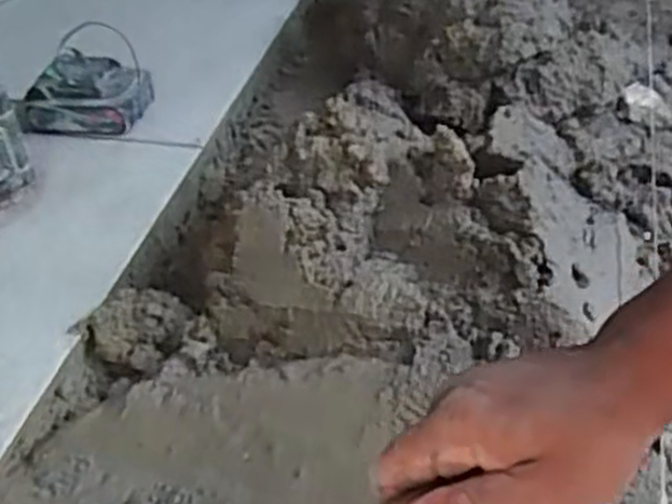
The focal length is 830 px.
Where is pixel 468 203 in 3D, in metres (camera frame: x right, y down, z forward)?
(0.101, -0.037, 0.634)

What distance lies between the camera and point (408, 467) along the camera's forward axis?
362mm

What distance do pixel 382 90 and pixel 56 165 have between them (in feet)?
1.080

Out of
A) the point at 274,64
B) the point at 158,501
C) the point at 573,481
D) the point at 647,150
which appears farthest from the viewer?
the point at 274,64

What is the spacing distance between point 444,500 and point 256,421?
223mm

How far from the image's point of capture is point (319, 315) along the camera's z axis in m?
0.590

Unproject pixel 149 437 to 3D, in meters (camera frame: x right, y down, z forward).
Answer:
(-0.123, 0.122, 0.547)

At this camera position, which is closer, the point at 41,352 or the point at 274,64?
the point at 41,352

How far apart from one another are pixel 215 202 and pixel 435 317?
0.956 ft

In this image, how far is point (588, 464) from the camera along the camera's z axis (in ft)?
1.120

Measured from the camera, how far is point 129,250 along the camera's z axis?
69.7cm

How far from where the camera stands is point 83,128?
2.687ft

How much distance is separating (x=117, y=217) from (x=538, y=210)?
0.362 meters

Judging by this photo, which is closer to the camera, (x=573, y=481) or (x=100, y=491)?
(x=573, y=481)

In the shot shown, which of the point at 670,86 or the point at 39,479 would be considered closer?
the point at 39,479

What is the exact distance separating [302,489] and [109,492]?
121 millimetres

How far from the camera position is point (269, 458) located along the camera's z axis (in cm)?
52.5

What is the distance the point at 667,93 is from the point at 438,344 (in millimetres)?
473

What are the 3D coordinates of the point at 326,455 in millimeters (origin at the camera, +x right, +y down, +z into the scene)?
(-6, 127, 516)

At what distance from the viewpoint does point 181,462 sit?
1.734 ft

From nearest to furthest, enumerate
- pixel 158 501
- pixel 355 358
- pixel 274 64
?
1. pixel 158 501
2. pixel 355 358
3. pixel 274 64

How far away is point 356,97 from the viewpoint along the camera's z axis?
835 millimetres

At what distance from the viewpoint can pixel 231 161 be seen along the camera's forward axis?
0.841 meters
